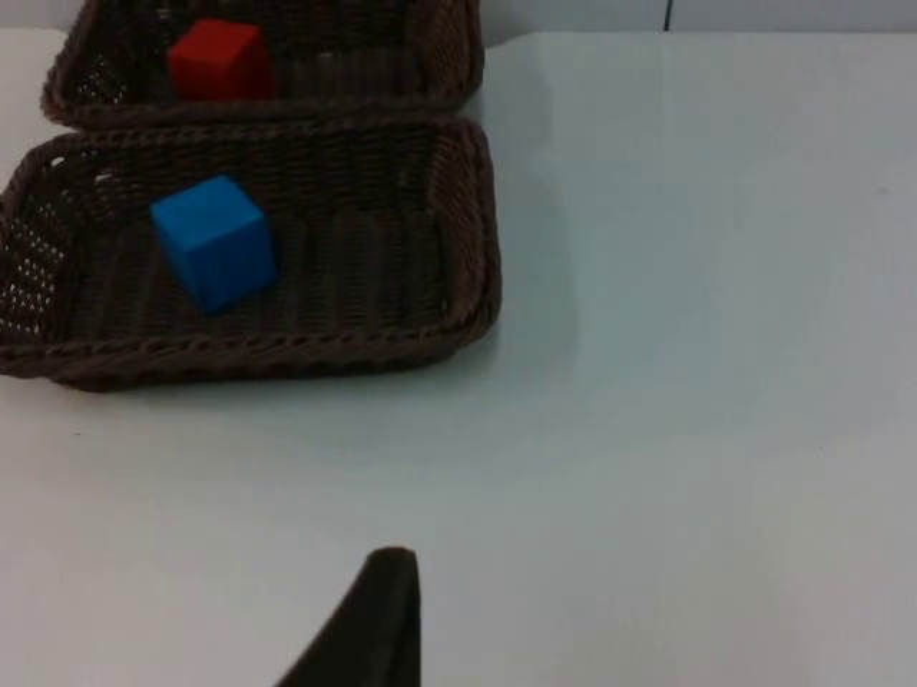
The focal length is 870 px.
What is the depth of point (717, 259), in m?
0.555
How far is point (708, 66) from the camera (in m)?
0.694
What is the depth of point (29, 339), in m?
0.502
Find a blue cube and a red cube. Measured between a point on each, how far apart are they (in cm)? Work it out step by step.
Blue cube: at (212, 241), depth: about 49.6 cm
Red cube: at (219, 60), depth: about 60.4 cm
Gap across the image: about 14.2 cm
Depth gap = 60.4 - 49.6 = 10.8 cm
Total distance = sqrt(gap across the image^2 + depth gap^2) = sqrt(14.2^2 + 10.8^2) = 17.8 cm
